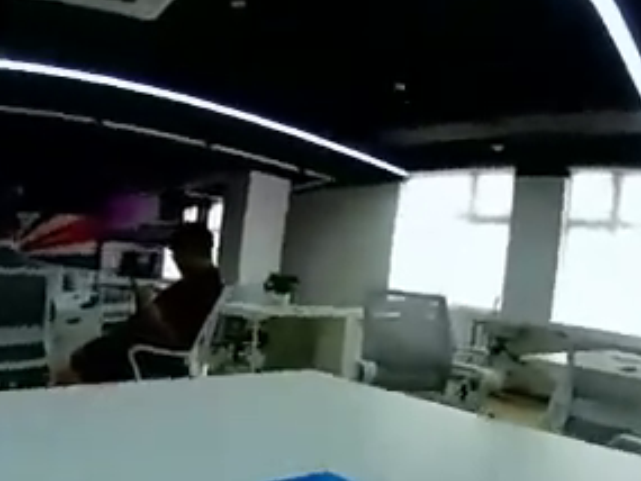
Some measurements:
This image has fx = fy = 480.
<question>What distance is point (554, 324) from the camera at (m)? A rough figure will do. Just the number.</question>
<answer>4.2</answer>
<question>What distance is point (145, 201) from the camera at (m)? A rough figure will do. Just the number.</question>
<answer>3.1</answer>
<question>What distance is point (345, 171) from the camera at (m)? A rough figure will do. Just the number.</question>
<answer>5.8</answer>
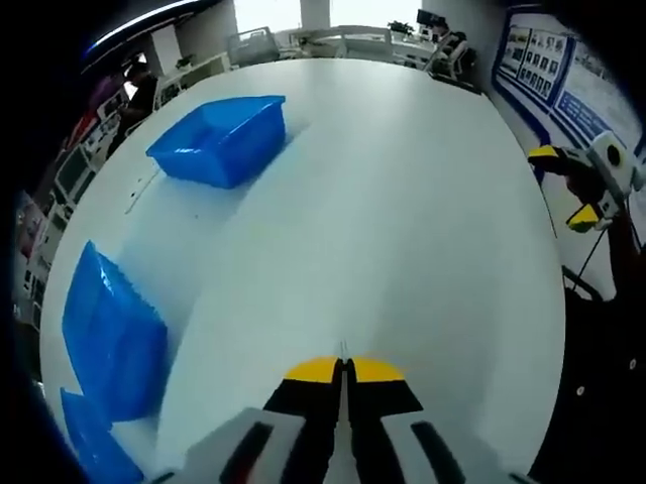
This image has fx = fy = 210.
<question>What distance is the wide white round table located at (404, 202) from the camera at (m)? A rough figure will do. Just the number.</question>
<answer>0.2</answer>
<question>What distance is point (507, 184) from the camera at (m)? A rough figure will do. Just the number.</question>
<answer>0.2</answer>
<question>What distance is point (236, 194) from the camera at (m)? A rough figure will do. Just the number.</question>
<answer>0.2</answer>
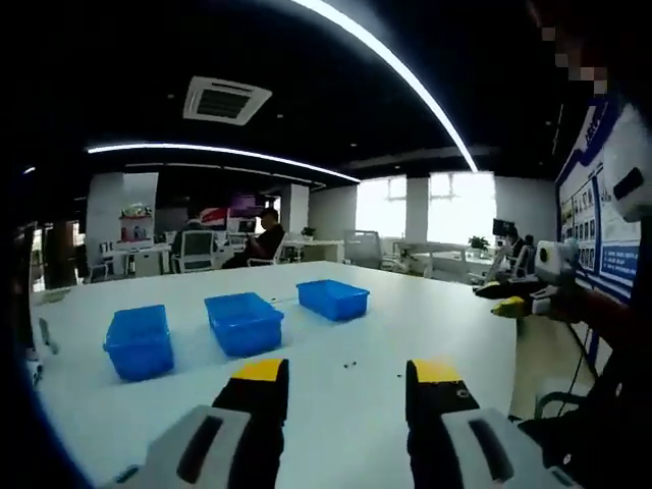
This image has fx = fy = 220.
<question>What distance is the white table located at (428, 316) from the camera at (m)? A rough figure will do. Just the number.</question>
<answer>0.5</answer>
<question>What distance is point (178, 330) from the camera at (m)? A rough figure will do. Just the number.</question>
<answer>0.3</answer>
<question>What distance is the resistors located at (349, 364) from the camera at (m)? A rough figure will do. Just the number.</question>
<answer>0.3</answer>
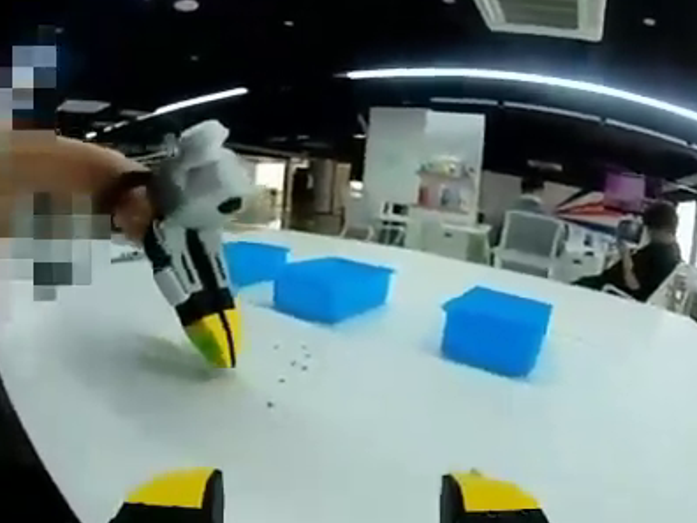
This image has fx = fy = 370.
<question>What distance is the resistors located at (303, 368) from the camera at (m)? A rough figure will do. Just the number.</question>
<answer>0.3</answer>
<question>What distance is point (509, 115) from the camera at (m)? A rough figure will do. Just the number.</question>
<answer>4.3</answer>
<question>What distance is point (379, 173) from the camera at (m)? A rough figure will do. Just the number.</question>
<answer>4.6</answer>
